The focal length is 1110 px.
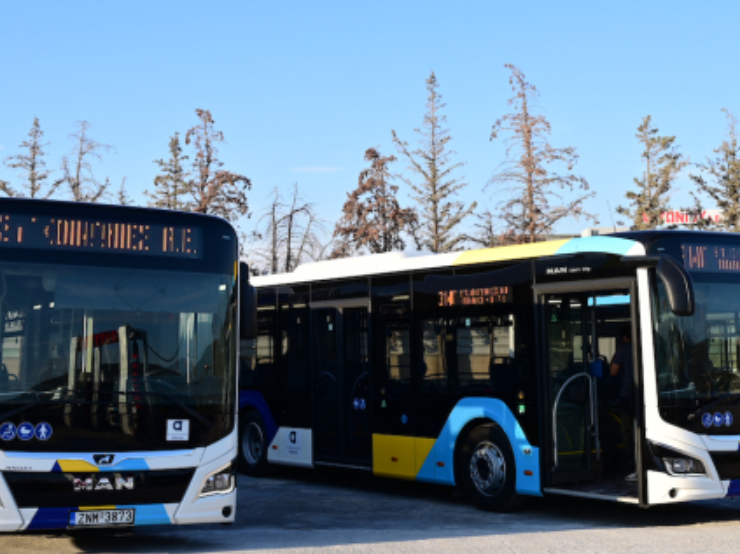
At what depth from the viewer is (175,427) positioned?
8983mm

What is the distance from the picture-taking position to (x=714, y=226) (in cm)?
3530

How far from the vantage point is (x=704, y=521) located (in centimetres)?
1200

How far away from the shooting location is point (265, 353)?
1660 centimetres

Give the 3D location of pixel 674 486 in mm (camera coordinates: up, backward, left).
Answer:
(-2062, -11036, -2986)

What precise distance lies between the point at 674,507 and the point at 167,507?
6.88 m

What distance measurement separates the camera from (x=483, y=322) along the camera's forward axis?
12.7m

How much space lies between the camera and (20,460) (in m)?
8.34

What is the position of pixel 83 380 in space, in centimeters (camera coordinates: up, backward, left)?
(-81, -864, 226)

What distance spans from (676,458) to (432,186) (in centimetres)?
1722

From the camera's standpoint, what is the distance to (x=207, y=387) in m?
9.17

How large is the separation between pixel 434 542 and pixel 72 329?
12.4 ft

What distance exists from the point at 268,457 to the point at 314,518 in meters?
4.07

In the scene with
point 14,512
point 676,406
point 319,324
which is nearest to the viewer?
point 14,512

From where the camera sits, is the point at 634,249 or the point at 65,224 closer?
the point at 65,224

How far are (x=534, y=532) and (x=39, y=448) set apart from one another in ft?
16.4

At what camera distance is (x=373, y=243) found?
90.4ft

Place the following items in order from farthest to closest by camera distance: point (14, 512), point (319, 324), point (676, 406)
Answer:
1. point (319, 324)
2. point (676, 406)
3. point (14, 512)

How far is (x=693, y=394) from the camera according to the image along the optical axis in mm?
11241

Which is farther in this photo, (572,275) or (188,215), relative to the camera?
(572,275)

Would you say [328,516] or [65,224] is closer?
[65,224]

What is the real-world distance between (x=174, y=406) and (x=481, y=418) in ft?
15.6

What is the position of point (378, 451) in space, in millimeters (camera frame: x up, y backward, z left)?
(-2242, -14228, -110)
